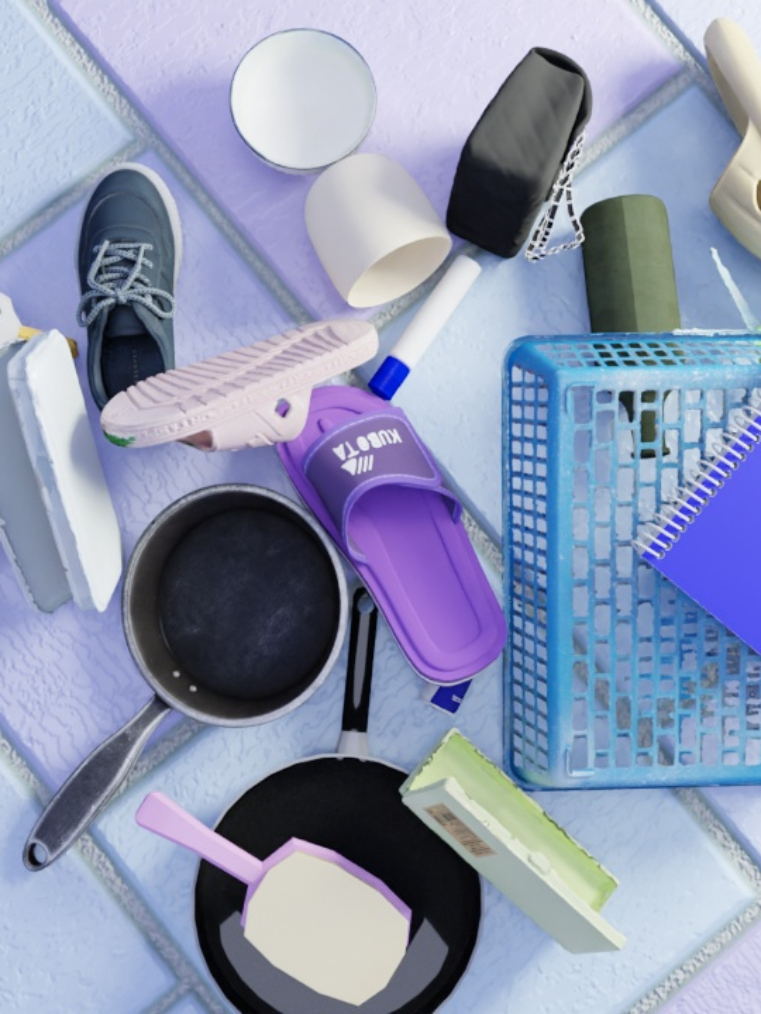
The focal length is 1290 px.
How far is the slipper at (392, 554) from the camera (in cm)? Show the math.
Opposite edges: (312, 393), (490, 664)
True size across the line of sight ≈ 24.8 cm
Size in the image = sqrt((490 - 312)^2 + (664 - 393)^2) = 324 px
Depth = focal length * true size / size in the image = 1290 * 24.8 / 324 = 98.7 cm
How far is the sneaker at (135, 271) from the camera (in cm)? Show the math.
Opposite edges: (129, 163), (129, 388)
True size across the line of sight ≈ 17.8 cm
Size in the image = 388 - 163 = 225 px
Depth = focal length * true size / size in the image = 1290 * 17.8 / 225 = 102.1 cm
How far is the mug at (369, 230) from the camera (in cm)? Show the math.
Opposite edges: (335, 163), (411, 292)
True size across the line of sight ≈ 12.0 cm
Size in the image = sqrt((411 - 335)^2 + (292 - 163)^2) = 150 px
Depth = focal length * true size / size in the image = 1290 * 12.0 / 150 = 103.2 cm
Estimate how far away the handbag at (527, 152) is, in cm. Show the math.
Opposite edges: (566, 55), (471, 245)
True size across the line of sight ≈ 16.6 cm
Size in the image = sqrt((566 - 471)^2 + (245 - 55)^2) = 212 px
Depth = focal length * true size / size in the image = 1290 * 16.6 / 212 = 101.0 cm
